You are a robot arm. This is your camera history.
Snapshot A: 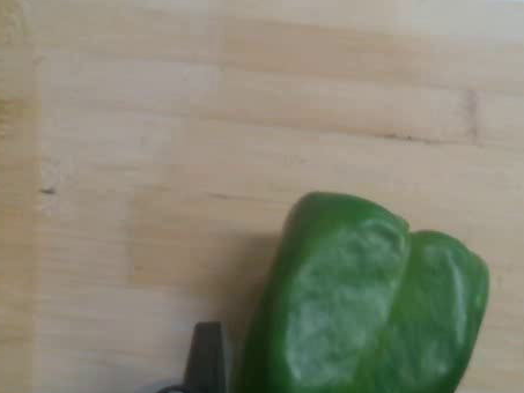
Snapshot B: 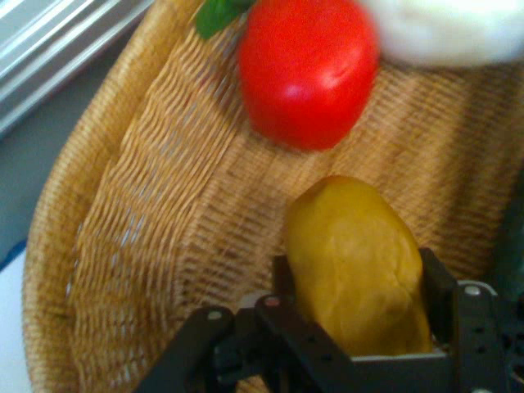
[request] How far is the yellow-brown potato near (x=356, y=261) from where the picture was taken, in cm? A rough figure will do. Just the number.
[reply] 16
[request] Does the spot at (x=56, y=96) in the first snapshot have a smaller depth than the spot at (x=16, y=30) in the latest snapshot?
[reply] yes
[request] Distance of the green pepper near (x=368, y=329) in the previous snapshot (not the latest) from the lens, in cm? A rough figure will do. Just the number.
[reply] 20
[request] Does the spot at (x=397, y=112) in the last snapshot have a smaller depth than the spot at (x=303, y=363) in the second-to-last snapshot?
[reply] no
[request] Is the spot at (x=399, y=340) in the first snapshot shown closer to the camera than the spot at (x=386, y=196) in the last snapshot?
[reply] yes
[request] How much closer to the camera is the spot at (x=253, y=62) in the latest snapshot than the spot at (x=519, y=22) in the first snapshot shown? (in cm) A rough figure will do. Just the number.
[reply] 8
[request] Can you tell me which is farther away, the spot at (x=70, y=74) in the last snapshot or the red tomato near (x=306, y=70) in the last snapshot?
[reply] spot at (x=70, y=74) in the last snapshot
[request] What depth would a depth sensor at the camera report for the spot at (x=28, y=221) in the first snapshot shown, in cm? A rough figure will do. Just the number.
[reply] 26
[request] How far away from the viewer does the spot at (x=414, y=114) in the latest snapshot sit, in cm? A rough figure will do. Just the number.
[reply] 28
